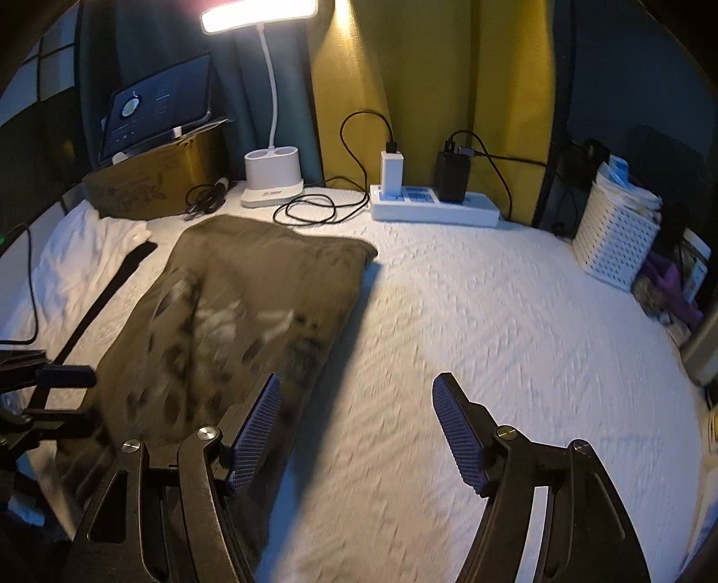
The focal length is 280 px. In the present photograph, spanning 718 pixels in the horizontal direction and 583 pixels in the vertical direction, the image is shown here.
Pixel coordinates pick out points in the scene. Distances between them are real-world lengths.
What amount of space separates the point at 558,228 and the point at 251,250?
17.20 inches

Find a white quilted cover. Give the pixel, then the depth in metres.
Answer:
(471,314), 0.239 metres

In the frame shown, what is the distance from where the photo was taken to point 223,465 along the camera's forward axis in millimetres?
64

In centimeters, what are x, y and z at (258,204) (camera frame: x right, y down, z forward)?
(-15.1, -16.1, 39.0)

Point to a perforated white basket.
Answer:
[615, 242]

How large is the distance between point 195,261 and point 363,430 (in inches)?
8.17

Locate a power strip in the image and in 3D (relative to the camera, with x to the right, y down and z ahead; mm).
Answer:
(435, 206), at (106, -134, 342)

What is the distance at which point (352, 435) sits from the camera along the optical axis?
0.17 meters

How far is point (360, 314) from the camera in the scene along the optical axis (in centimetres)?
24.1

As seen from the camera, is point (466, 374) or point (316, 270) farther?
point (316, 270)

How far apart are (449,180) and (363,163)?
139 mm

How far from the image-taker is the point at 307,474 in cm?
14.7

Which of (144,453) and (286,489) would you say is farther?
(286,489)

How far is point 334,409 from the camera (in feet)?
0.59

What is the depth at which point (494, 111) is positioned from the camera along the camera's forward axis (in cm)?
26.9

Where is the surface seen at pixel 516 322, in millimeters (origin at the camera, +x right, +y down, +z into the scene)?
(151, 14, 230)

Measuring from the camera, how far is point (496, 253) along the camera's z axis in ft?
1.01

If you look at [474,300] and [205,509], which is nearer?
[205,509]

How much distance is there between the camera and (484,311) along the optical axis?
9.49 inches

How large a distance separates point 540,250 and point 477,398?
25.9 cm
